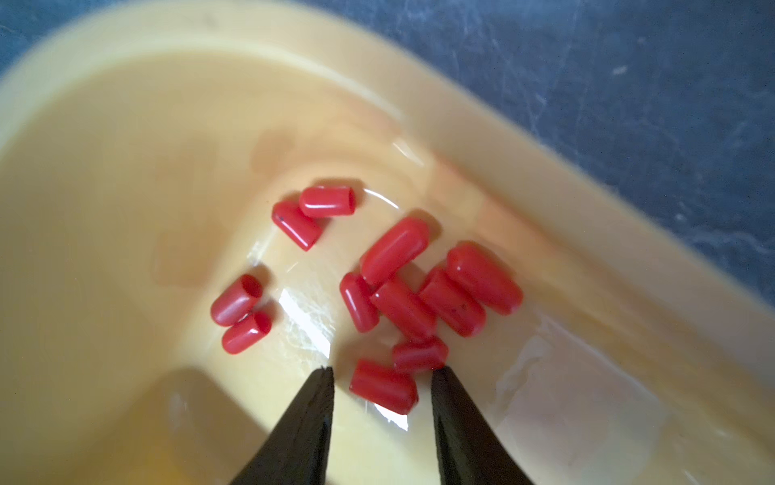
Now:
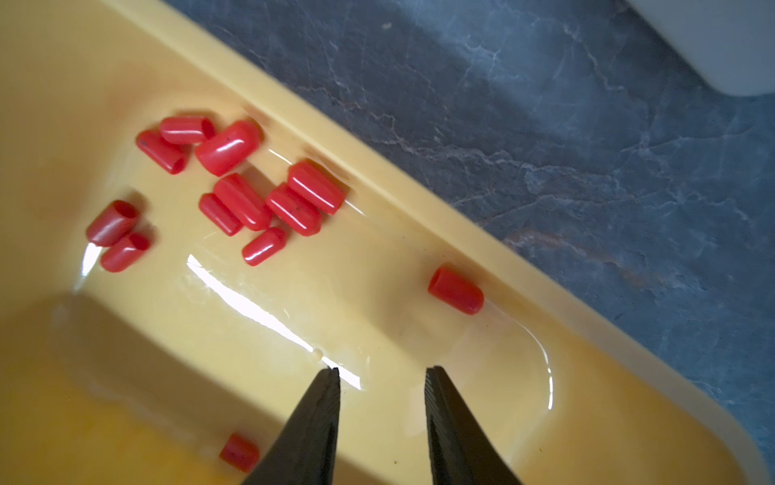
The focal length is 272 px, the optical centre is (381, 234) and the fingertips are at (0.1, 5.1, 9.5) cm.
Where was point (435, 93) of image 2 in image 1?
[685, 156]
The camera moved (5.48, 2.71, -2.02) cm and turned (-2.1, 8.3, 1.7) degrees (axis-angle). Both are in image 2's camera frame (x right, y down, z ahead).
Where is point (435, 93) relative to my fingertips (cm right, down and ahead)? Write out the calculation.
Match in image 1: (685, 156)
Lens distortion: small
With the camera's turn undone = (685, 156) rotated by (2.1, -8.3, -1.7) degrees = (609, 149)
Disparity in x = 609 − 435 = 174 px
Pixels from centre = 609 − 381 = 228 px
Depth = (focal length × move right − pixels from centre × move ahead) ÷ disparity = (272 × 5.48 − 228 × (-2.02)) ÷ 174 = (1490.56 − (-460.56)) ÷ 174 = 1951.12 ÷ 174 = 11.2 cm
Right of the camera ≈ 2.2 cm
Down from the camera ≈ -5.4 cm
From the fingertips = (right, down, depth) − fingertips = (2.2, -5.4, 11.2) − (0.1, 5.1, 9.5) = (2.1, -10.5, 1.7) cm
Between the fingers? no
